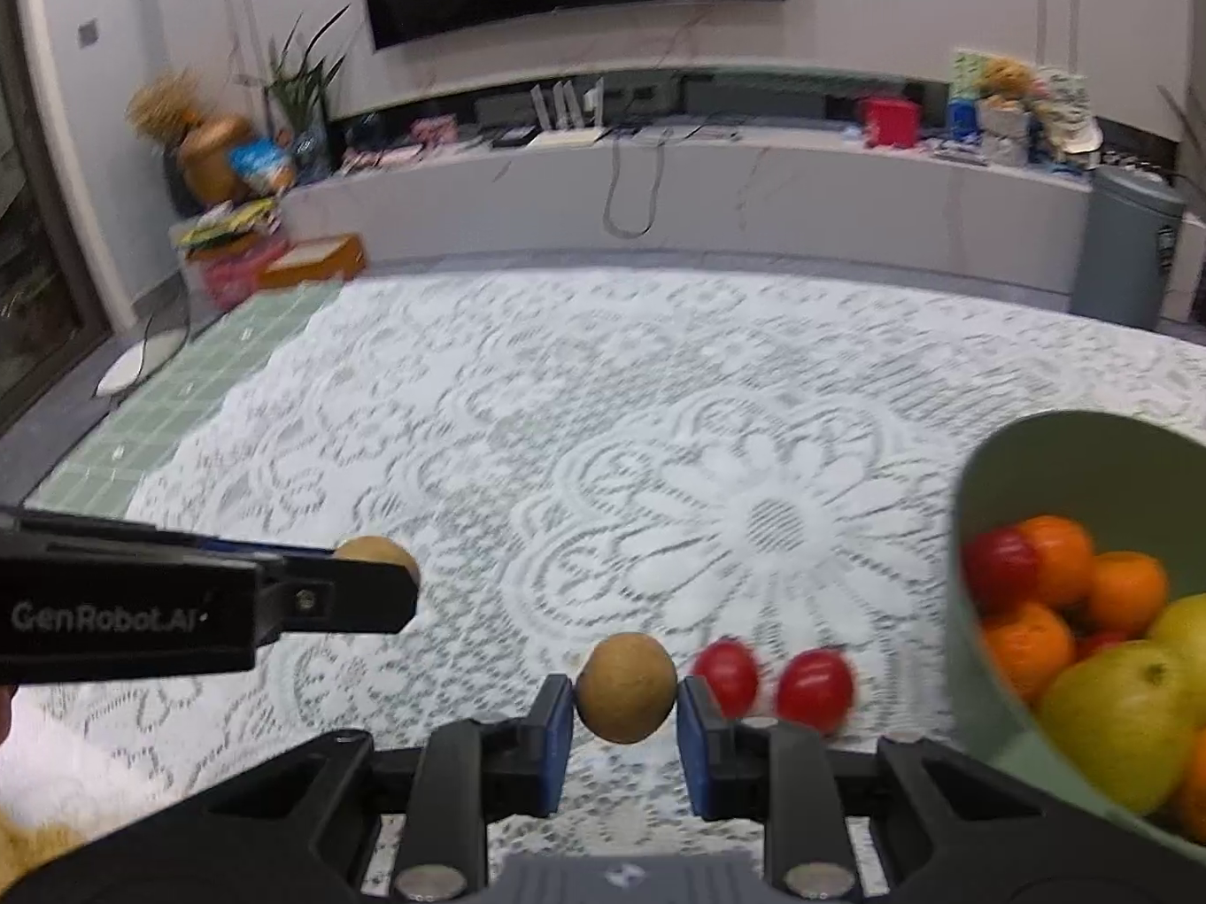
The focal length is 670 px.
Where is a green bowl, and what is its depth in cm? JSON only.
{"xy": [1150, 491], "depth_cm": 23.3}
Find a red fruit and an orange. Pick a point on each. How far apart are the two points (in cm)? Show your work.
Red fruit: at (727, 663), depth ≈ 23.6 cm
Orange: at (1062, 543), depth ≈ 22.3 cm
Gap in the image plane ≈ 14.3 cm
Depth gap = 23.6 - 22.3 = 1.3 cm
Distance = √(gap in the image plane² + depth gap²) = √(14.3² + 1.3²) = 14.4 cm
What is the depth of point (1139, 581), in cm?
21.7
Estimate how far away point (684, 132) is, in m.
1.553
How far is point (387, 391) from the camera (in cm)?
45.6
